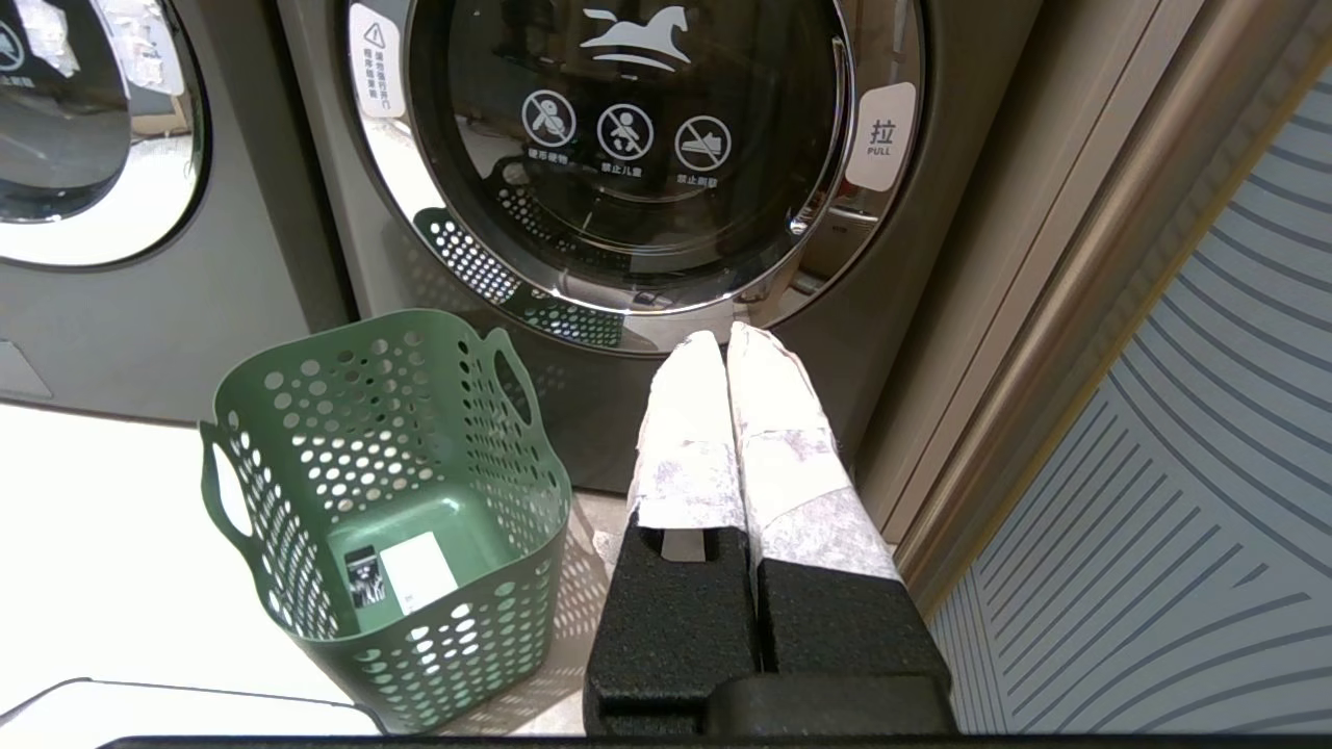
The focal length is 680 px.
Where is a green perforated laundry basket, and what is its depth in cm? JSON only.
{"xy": [390, 499], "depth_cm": 95.3}
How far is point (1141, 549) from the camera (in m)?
0.296
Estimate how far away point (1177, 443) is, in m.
0.281
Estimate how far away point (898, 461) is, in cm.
92.0
